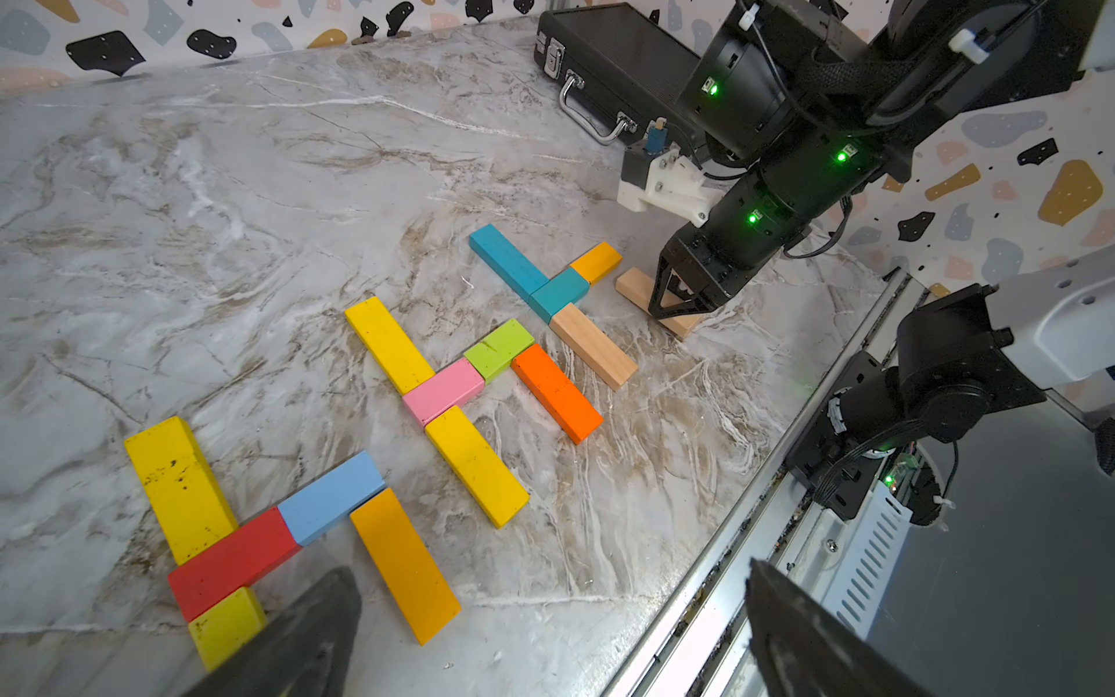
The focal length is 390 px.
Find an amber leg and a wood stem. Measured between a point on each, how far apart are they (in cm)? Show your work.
Amber leg: pixel (405, 564), depth: about 25.2 cm
Wood stem: pixel (594, 347), depth: about 36.8 cm
Offset in the image plane: about 19.1 cm
Depth offset = 36.8 - 25.2 = 11.6 cm
Total distance = sqrt(offset in the image plane^2 + depth offset^2) = sqrt(19.1^2 + 11.6^2) = 22.3 cm
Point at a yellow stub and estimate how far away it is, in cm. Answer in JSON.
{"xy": [226, 627], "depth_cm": 21.9}
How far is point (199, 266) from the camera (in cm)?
33.0
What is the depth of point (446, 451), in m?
0.291
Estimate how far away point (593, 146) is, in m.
0.544
